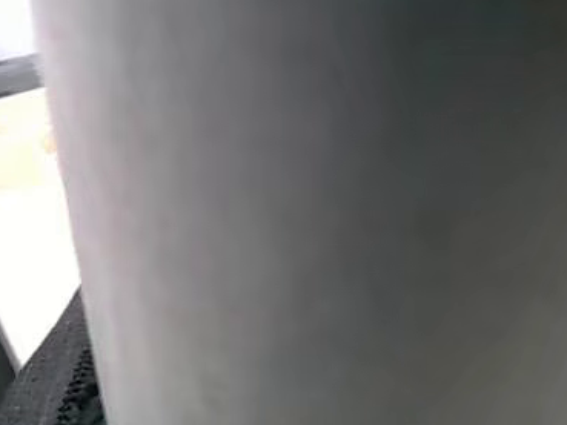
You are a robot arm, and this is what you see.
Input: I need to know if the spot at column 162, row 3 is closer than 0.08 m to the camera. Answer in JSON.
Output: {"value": true}
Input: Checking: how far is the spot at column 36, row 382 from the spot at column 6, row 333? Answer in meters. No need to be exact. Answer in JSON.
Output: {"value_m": 0.22}
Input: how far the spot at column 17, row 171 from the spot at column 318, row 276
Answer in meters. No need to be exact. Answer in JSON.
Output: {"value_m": 0.36}
